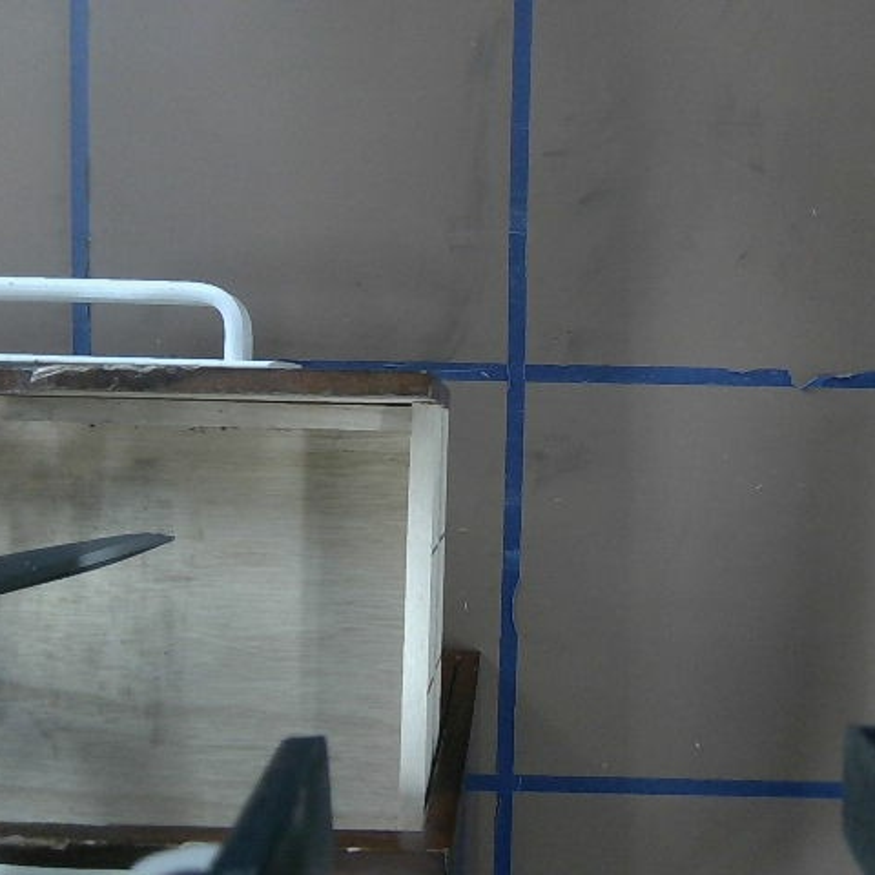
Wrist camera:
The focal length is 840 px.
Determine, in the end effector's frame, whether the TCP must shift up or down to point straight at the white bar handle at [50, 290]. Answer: up
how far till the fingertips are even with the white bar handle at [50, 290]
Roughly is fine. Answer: approximately 17 centimeters
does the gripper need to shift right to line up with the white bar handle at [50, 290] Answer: no
